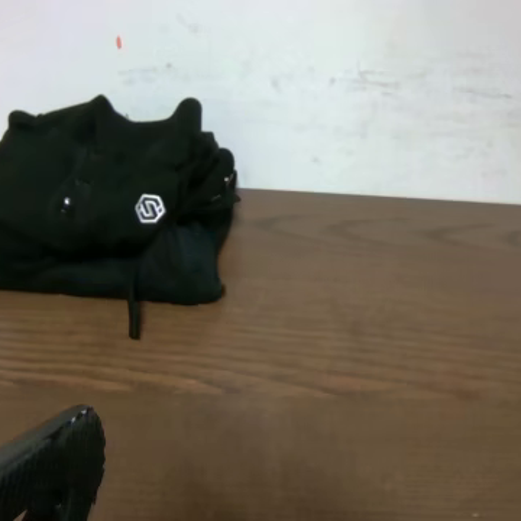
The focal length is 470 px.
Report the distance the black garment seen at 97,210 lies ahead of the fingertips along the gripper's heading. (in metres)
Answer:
About 0.254 metres.
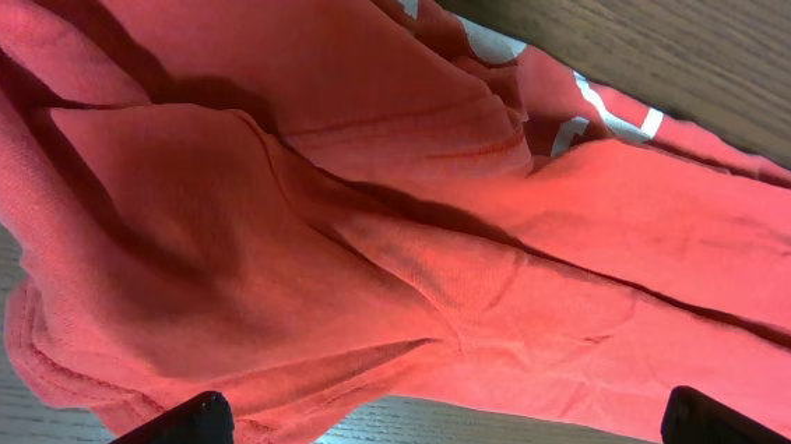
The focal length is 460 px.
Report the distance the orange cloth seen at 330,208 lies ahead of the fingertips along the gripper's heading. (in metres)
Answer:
About 0.091 metres.
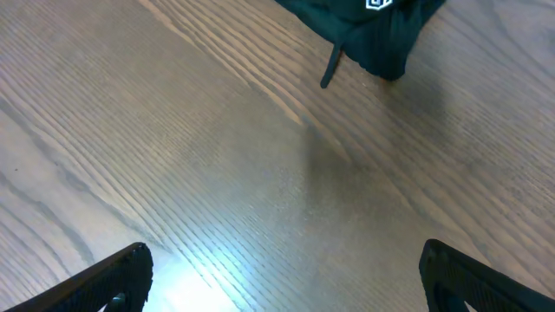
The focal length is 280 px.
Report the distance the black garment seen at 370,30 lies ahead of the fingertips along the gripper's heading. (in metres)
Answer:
About 0.211 metres.
